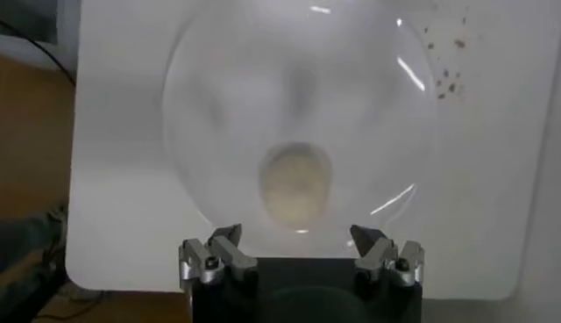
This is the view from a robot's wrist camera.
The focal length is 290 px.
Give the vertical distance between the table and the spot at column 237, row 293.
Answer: 22.7 cm
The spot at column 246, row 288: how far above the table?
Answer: 22.5 cm
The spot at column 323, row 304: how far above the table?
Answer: 24.0 cm
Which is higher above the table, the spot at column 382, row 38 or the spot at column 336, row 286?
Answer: the spot at column 336, row 286
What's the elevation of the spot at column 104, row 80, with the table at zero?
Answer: 0.0 cm
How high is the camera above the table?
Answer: 34.2 cm
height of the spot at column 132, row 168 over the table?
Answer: 0.0 cm
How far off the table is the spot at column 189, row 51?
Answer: 1.8 cm
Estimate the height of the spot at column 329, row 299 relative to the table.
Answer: 23.8 cm
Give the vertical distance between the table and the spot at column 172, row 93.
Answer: 1.7 cm
